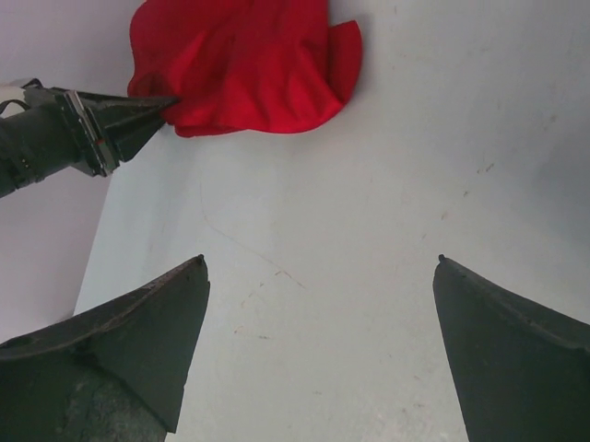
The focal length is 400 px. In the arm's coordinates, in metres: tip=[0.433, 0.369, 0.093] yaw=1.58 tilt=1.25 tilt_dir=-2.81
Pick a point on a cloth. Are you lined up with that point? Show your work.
Cloth: at (253, 62)
Spot straight below the gripper: (424, 278)
Gap right in the picture ≈ -0.096 m
Gap up in the picture ≈ 0.150 m
Picture right, in the arm's axes = (cos(yaw), sin(yaw)) = (cos(1.58), sin(1.58)) = (-0.009, 1.000)
Picture up, in the arm's axes = (-sin(yaw), cos(yaw)) = (-1.000, -0.009)
Move = gap right · picture right + gap up · picture up = -0.096 · (-0.009, 1.000) + 0.150 · (-1.000, -0.009) = (-0.149, -0.097) m
New position = tip + move = (0.433, 0.369) + (-0.149, -0.097) = (0.284, 0.272) m
Distance to move = √((-0.149)² + (-0.097)²) = 0.178 m
Lined up (within 0.02 m)? 0.178 ≥ 0.02, so no
